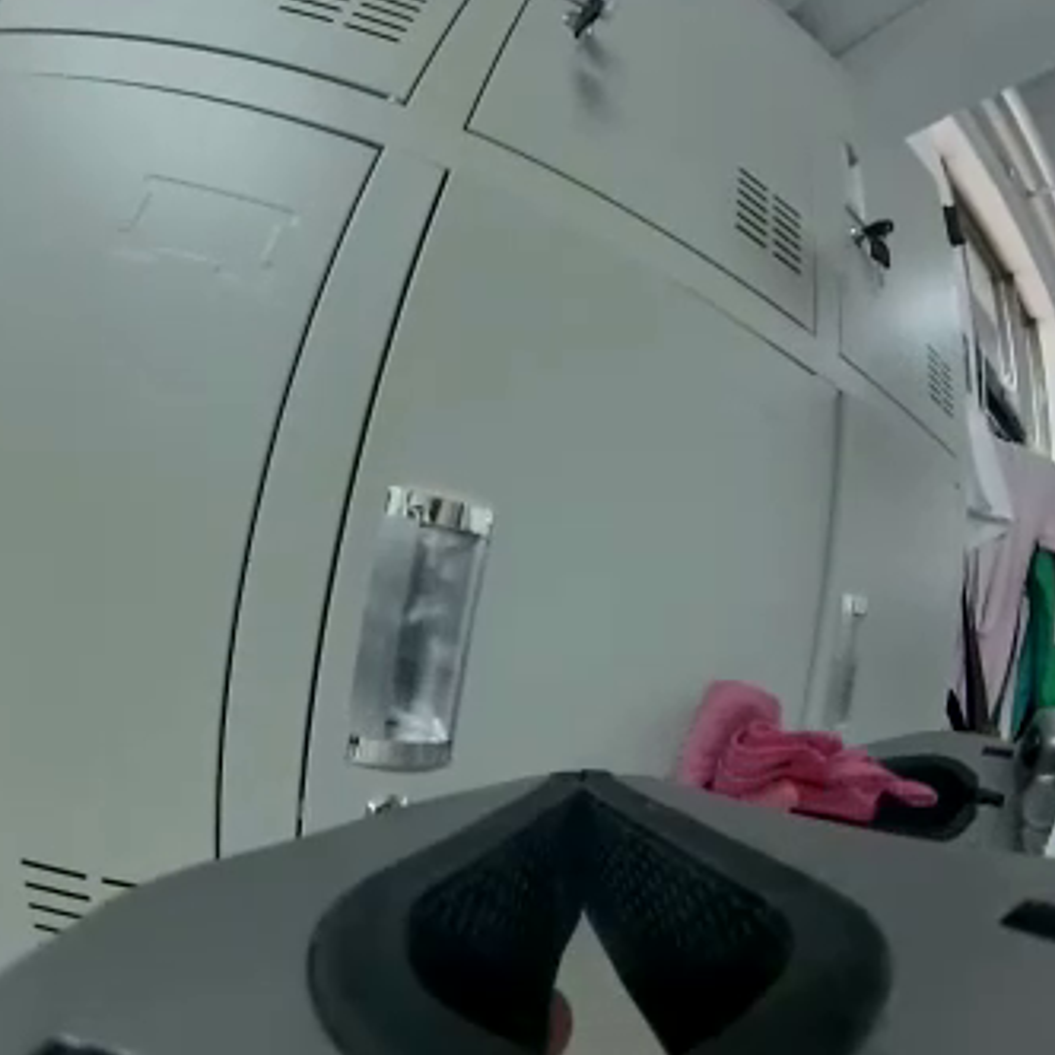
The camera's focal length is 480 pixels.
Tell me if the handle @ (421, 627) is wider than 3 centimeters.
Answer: yes
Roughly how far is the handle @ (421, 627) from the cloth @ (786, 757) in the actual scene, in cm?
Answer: 16
